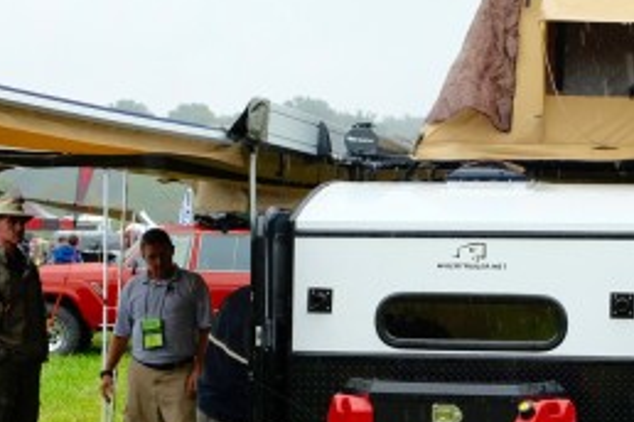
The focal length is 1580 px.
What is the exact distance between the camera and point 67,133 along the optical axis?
6.19 metres

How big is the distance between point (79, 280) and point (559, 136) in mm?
11286

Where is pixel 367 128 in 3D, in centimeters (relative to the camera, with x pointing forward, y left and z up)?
(832, -26, 43)

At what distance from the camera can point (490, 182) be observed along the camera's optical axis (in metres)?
7.08

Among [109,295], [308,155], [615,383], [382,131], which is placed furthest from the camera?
[109,295]

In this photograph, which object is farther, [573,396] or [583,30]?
[583,30]

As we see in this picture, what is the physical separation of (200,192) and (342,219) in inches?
233

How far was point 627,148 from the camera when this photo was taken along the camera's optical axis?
27.4ft

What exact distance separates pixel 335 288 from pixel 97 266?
13.5 metres

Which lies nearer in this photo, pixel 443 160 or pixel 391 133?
pixel 443 160

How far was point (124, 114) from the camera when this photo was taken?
20.8ft

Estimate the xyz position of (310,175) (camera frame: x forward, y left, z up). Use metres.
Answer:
(8.49, 0.03, 0.19)

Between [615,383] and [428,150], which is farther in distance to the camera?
[428,150]

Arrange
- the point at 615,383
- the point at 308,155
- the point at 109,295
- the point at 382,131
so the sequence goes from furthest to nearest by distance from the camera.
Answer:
the point at 109,295
the point at 382,131
the point at 308,155
the point at 615,383

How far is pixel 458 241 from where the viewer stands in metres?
6.24

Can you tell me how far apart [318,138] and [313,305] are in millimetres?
1532

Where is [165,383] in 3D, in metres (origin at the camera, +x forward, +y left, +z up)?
(9.06, 0.85, -0.98)

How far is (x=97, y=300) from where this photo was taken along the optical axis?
18949 millimetres

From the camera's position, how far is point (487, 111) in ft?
27.7

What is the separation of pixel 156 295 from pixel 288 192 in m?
1.01

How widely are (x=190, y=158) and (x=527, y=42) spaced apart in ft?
7.43

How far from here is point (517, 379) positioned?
6150mm

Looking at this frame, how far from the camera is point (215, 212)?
13346 millimetres
